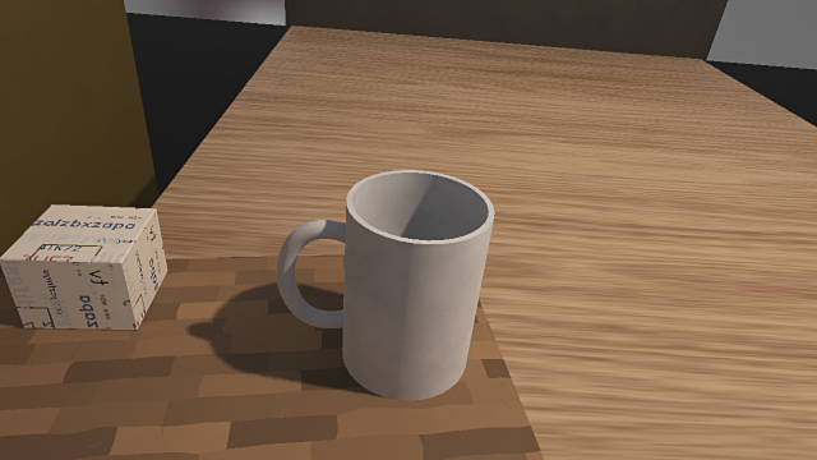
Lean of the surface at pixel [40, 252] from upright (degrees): 89 degrees
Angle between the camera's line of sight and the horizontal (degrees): 32 degrees
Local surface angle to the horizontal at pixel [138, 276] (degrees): 90 degrees
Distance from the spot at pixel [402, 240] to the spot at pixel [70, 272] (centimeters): 19.6 cm
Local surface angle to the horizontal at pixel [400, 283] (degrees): 90 degrees
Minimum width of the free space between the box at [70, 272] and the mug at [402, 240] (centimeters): 8.8 cm
